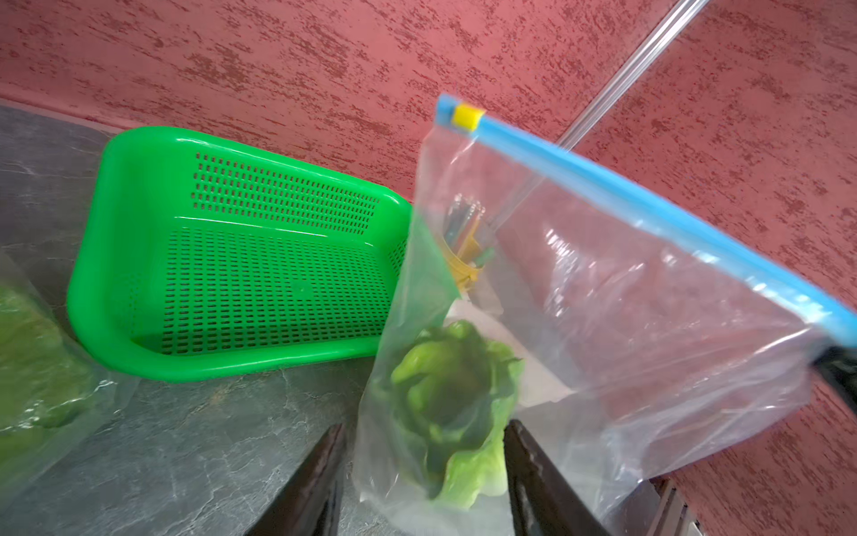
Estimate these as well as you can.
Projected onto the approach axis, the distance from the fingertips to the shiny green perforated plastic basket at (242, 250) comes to 291 mm.
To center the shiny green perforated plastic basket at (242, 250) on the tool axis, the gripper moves 234 mm left and 70 mm down.
